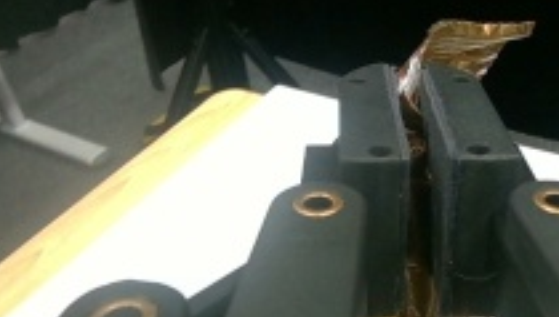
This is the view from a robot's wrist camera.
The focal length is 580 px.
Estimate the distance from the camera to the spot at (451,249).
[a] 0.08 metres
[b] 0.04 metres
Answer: a
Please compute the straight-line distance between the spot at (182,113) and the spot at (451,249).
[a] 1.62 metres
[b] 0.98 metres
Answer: a
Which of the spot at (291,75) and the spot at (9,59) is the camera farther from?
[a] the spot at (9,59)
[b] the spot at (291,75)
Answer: a
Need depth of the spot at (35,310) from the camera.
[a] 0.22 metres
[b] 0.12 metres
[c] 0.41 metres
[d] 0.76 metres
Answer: c
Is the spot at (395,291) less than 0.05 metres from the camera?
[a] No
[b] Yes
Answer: a
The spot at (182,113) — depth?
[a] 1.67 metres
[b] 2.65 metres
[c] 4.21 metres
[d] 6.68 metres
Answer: a
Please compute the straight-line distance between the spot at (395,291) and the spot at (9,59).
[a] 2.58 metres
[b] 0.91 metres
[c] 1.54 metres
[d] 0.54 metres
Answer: a
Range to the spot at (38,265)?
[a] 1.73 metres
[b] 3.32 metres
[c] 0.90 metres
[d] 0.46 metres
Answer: d
